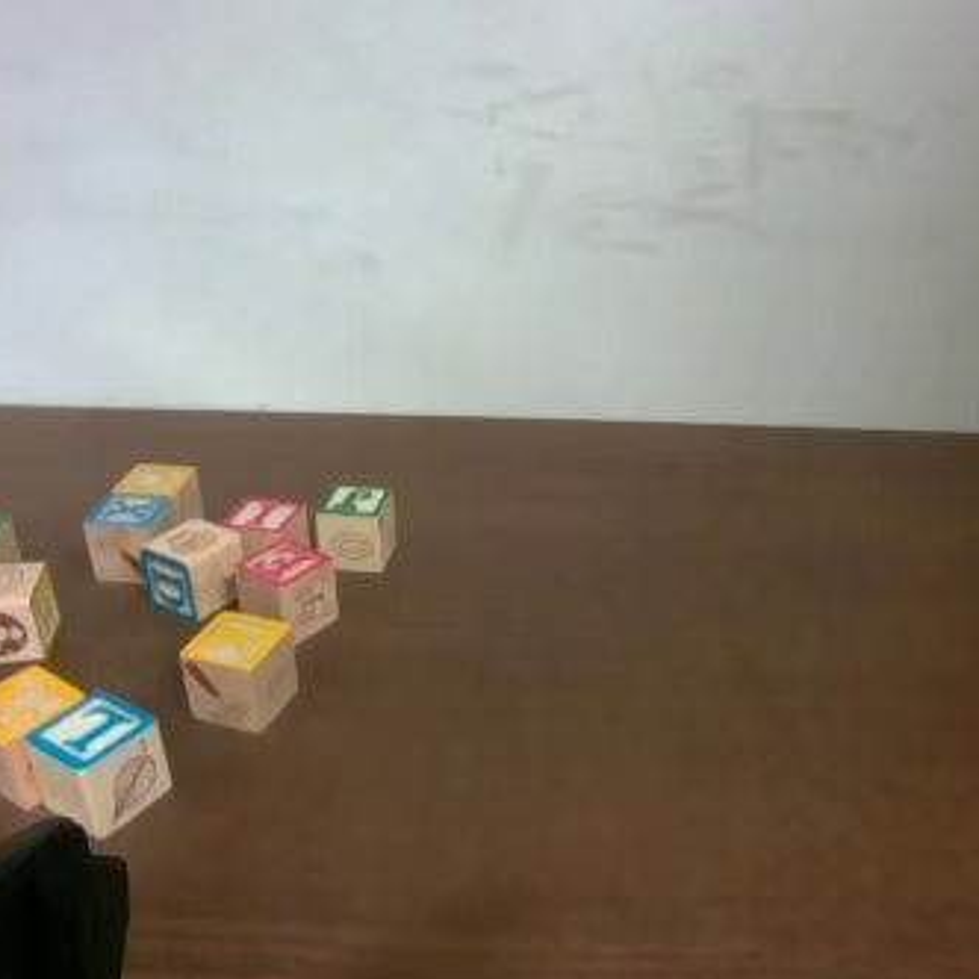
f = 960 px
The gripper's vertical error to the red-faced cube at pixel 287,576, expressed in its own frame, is 11 centimetres down.
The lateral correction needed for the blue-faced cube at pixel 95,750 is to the left.
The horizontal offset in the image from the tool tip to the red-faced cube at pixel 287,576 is 12 centimetres left.
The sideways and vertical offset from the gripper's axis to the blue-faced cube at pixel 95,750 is 15 centimetres left and 12 centimetres down.
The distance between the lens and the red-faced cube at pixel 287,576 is 40 centimetres.
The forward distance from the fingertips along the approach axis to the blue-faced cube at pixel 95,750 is 17 centimetres.
